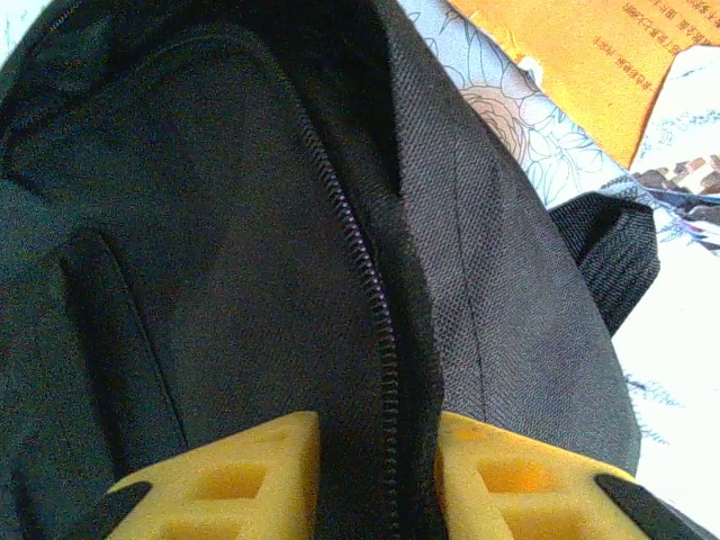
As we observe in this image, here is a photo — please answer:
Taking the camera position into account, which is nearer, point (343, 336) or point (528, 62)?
point (343, 336)

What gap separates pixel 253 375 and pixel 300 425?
0.104ft

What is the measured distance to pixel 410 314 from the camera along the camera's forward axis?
7.9 centimetres

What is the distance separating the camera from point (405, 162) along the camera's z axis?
0.09 m

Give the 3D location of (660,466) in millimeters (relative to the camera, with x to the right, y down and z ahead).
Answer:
(126, 83, 183)

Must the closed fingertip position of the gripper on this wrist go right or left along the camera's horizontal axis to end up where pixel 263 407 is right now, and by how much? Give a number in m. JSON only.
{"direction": "left", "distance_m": 0.026}

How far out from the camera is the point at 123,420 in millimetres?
190

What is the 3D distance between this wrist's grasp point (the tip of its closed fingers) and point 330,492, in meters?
0.01

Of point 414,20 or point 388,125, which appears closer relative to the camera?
point 388,125

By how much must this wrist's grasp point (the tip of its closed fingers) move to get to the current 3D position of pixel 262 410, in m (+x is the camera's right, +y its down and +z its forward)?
(-0.027, 0.000, 0.013)

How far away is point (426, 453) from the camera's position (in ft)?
0.25

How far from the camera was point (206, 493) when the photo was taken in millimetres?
69

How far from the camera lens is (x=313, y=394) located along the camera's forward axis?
0.10 metres

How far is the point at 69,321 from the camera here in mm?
191

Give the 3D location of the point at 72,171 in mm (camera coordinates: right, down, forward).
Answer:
(-123, -42, 184)

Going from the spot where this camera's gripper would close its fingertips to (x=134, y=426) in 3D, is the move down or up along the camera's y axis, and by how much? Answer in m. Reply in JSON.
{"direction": "down", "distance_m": 0.033}

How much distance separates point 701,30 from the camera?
0.13m

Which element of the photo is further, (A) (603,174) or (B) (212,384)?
(A) (603,174)

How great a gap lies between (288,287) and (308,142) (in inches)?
1.28

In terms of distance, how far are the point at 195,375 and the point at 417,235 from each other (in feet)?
0.27

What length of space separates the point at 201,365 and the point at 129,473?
0.331 feet

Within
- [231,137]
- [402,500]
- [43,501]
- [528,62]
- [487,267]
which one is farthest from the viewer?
[43,501]

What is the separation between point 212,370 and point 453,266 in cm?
7.3

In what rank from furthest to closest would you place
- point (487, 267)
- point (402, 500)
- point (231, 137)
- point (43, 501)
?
1. point (43, 501)
2. point (231, 137)
3. point (487, 267)
4. point (402, 500)

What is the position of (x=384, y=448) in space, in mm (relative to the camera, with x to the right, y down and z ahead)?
(4, 32, 80)

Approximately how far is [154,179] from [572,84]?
155 millimetres

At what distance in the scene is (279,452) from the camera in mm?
73
